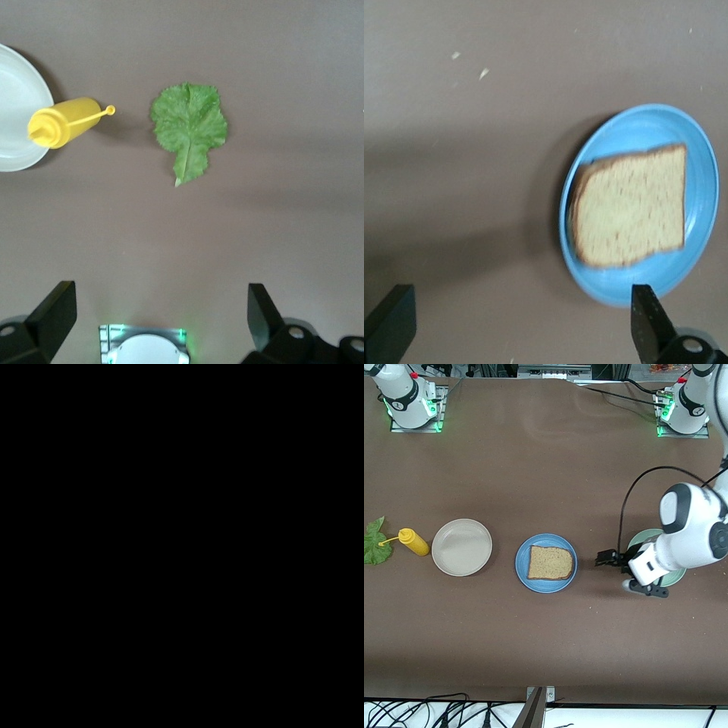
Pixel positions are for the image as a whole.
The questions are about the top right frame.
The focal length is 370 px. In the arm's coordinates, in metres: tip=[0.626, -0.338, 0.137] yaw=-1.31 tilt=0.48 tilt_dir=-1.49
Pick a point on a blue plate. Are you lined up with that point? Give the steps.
Blue plate: pixel (702, 178)
Spot straight below the gripper: (449, 204)
Error right in the image ≈ 0.272 m
Error up in the image ≈ -0.012 m (as if seen from straight overhead; perspective puts the point's pixel above the landing spot)
Image right, in the arm's axes = (cos(yaw), sin(yaw)) = (cos(-1.31), sin(-1.31)) = (0.258, -0.966)
Image up, in the arm's axes = (-sin(yaw), cos(yaw)) = (0.966, 0.258)
Move = error right × image right + error up × image up = 0.272 × (0.258, -0.966) + (-0.012) × (0.966, 0.258) = (0.059, -0.266) m
Target = tip + move = (0.626, -0.338) + (0.059, -0.266) = (0.685, -0.604) m
Length of the move = √(0.059² + (-0.266)²) = 0.272 m
Lined up (within 0.02 m)? 0.272 ≥ 0.02, so no
